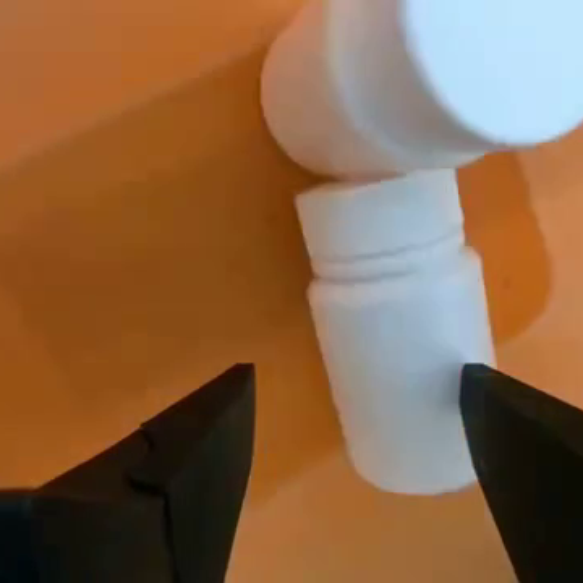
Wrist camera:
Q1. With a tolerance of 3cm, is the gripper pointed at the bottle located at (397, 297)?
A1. yes

